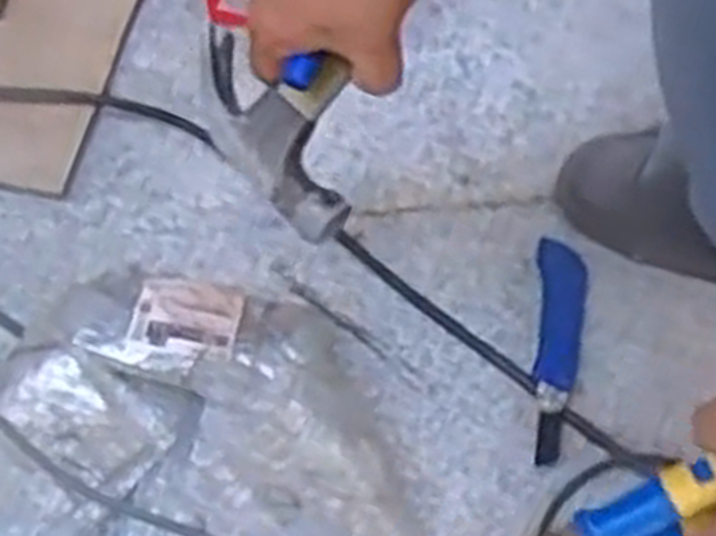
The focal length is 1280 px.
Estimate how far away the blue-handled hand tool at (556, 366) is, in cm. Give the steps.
Edges: (563, 242), (554, 464)
Real span across the line of sight ~ 16.6 cm
Span in the image = sqrt((563 - 554)**2 + (464 - 242)**2) = 222 px
Distance = focal length * real span / span in the image = 1280 * 16.6 / 222 = 95.7 cm
